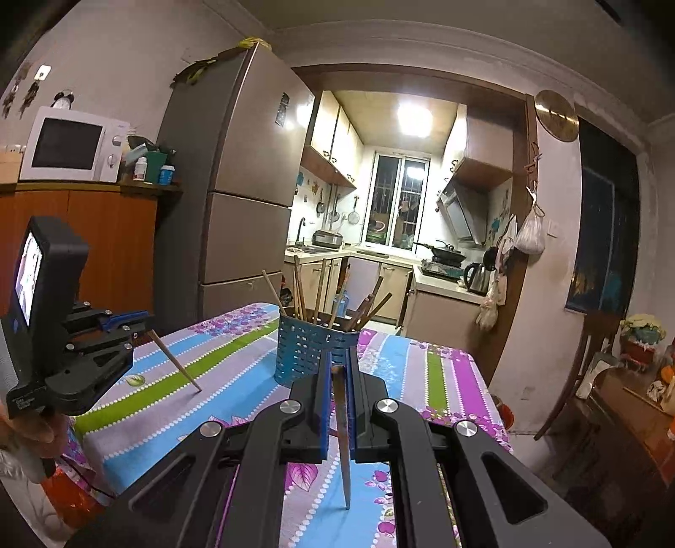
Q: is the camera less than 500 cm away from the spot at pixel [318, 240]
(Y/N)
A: Y
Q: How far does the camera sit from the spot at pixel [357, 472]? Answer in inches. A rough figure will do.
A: The spot at pixel [357, 472] sits about 11 in away.
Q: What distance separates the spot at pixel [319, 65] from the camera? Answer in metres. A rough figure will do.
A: It's about 1.23 m away.
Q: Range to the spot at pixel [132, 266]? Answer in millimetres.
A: Estimated at 765 mm.
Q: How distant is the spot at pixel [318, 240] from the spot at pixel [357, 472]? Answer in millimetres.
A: About 3087 mm.
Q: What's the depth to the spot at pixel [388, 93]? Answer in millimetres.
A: Close to 1771 mm.
